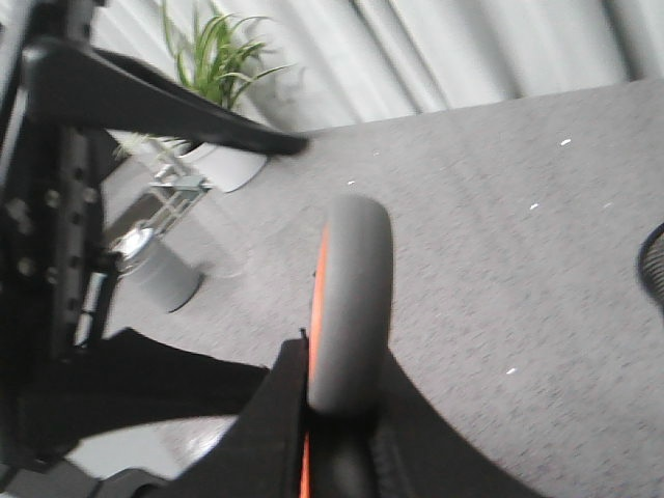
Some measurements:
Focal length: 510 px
Query: depth from camera for the spot at pixel (329,196)
A rough figure will do.
Result: 34 inches
Query: Tell which is farther away: the spot at pixel (49,314) or the spot at pixel (241,63).
Result: The spot at pixel (241,63)
Query: which of the spot at pixel (278,413) and the spot at pixel (527,147) does the camera see from farther away
Result: The spot at pixel (527,147)
Query: Find the distance between the spot at pixel (605,226) and the camera. A rough figure will do.
Result: 19 inches
Query: Work out how far the spot at pixel (439,55) is from the camera's viewpoint. A rough figure will do.
Result: 29 inches
Query: If I drew a straight line from the spot at pixel (439,55) to the spot at pixel (241,63), how long would it be? A rough figure will do.
Result: 19 inches
